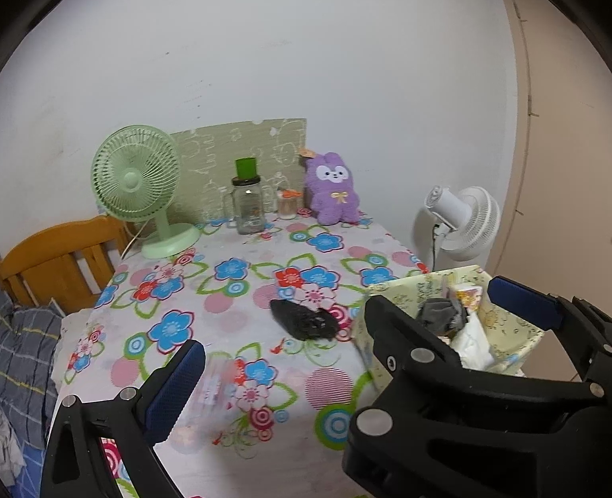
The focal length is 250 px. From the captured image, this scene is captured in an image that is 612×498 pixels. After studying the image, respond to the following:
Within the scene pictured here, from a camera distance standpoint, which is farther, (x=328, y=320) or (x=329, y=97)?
(x=329, y=97)

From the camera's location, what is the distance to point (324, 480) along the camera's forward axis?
153 millimetres

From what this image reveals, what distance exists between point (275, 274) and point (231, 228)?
26.6 cm

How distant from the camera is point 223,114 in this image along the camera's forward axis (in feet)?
1.894

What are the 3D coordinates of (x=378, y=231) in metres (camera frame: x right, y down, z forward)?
(0.187, -0.048, 0.616)

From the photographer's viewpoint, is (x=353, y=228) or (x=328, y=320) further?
(x=353, y=228)

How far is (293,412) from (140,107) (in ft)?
2.563

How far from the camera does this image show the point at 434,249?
79.1 centimetres

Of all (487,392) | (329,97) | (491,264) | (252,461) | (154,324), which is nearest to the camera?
(487,392)

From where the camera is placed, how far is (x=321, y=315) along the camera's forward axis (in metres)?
0.296

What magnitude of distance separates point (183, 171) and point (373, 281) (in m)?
0.584

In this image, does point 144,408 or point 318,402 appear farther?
point 318,402

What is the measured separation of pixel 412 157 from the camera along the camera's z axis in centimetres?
77.9

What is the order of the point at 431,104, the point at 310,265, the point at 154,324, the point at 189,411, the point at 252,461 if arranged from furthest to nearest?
the point at 431,104
the point at 310,265
the point at 154,324
the point at 189,411
the point at 252,461

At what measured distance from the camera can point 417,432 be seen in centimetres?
3.8

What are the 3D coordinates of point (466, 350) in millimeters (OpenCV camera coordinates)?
(181, 109, 215)

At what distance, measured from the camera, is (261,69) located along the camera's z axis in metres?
0.540

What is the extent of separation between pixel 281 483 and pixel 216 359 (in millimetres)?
181

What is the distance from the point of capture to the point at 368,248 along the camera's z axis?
539 mm

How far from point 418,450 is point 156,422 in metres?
0.084

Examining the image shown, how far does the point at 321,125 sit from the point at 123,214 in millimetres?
576

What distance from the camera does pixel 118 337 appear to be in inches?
11.92

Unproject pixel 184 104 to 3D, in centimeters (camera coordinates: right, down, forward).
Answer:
(-32.8, -40.5, 53.0)
